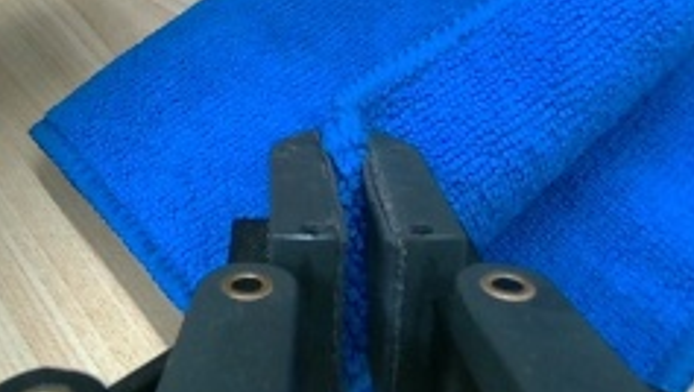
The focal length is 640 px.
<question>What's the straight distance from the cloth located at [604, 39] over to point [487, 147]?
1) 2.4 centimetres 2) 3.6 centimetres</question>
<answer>2</answer>
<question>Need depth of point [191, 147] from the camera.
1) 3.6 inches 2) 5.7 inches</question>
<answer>2</answer>
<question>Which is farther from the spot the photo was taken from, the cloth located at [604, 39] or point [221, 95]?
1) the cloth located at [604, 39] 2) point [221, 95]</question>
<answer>2</answer>
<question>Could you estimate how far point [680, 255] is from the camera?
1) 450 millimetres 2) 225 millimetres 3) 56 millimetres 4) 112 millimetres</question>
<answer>4</answer>
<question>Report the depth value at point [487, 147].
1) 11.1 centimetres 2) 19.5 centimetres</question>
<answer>1</answer>
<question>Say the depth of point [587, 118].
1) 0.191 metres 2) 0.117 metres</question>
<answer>2</answer>
